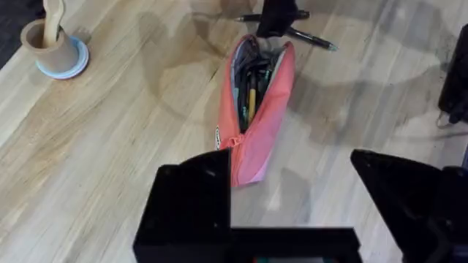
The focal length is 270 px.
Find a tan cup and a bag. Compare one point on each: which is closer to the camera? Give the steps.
Tan cup: at (57, 57), depth ≈ 40.5 cm
Bag: at (249, 138), depth ≈ 34.3 cm
Comparison: 34.3 < 40.5
Closer to the camera: bag
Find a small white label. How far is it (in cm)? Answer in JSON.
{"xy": [218, 138], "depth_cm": 40.4}
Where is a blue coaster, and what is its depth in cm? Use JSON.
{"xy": [70, 73], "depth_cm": 43.8}
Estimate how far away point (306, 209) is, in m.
0.418
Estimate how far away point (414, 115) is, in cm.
47.1
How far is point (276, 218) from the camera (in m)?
0.412
